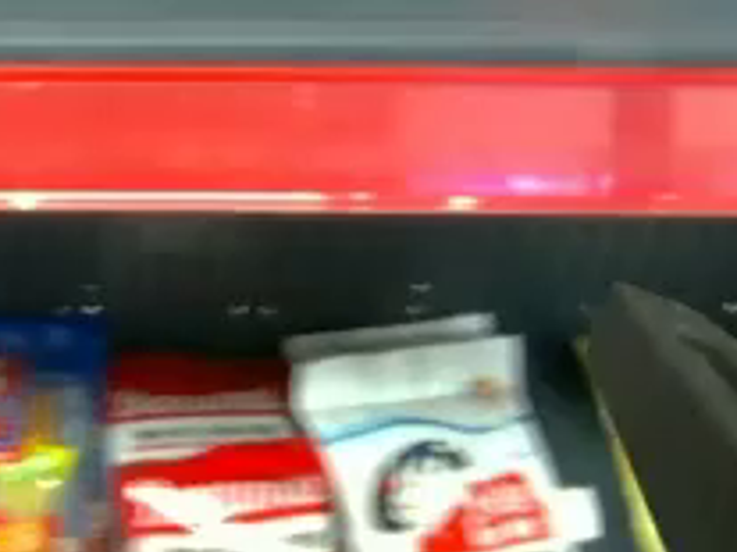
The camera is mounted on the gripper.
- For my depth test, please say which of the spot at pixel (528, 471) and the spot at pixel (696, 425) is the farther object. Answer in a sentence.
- Comparing how far the spot at pixel (528, 471) and the spot at pixel (696, 425) are from the camera, the farther is the spot at pixel (528, 471).
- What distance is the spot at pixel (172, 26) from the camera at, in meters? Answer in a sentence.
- The camera is separated from the spot at pixel (172, 26) by 0.330 metres.
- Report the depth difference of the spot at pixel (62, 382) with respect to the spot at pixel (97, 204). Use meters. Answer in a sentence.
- The spot at pixel (62, 382) is more remote from the camera than the spot at pixel (97, 204) by 0.394 metres.
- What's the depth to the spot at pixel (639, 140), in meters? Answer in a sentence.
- From the lens, the spot at pixel (639, 140) is about 0.354 metres away.
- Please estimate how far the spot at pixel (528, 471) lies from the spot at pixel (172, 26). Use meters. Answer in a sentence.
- As the crow flies, the spot at pixel (528, 471) to the spot at pixel (172, 26) is 0.452 metres.
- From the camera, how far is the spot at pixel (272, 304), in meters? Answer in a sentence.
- Measured from the camera, the spot at pixel (272, 304) is 0.797 metres away.
